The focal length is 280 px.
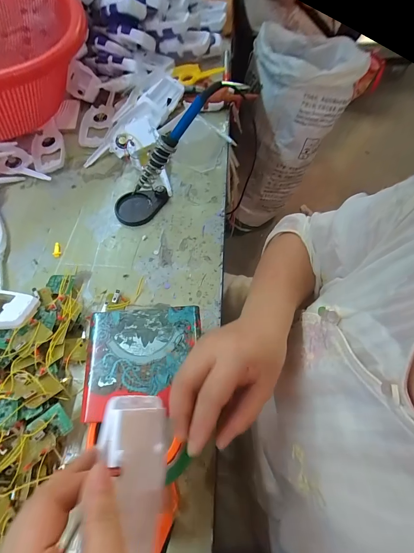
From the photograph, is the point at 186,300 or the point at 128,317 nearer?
the point at 128,317

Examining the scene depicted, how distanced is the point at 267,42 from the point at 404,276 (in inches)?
35.99

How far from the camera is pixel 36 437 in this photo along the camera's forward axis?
29.3cm

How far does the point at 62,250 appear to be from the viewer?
44.3 cm

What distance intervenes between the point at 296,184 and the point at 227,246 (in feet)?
1.162

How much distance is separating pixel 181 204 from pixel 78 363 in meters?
0.297

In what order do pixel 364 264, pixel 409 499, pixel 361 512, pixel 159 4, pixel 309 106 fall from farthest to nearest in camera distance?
pixel 309 106 > pixel 159 4 > pixel 364 264 > pixel 361 512 > pixel 409 499

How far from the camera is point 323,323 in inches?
11.00

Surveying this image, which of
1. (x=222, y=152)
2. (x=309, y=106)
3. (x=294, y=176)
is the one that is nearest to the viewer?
(x=222, y=152)

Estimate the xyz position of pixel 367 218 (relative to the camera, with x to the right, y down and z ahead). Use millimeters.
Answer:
(159, -57, 276)

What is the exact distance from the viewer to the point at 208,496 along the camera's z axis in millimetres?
302

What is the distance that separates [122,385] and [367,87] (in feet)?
6.593

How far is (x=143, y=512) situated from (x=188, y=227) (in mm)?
366

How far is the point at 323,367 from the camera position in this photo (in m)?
0.260

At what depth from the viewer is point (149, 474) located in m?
0.211

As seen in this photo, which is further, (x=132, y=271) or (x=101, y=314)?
(x=132, y=271)

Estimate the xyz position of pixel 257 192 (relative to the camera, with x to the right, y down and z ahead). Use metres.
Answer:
(0.188, -0.315, 1.043)

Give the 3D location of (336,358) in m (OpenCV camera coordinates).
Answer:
(0.117, 0.074, 0.251)

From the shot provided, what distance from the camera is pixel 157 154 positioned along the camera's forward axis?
0.399 m

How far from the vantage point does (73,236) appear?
0.457m

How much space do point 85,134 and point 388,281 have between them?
0.588 metres

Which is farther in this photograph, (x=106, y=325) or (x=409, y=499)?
(x=106, y=325)

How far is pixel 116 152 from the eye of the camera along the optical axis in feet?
1.756
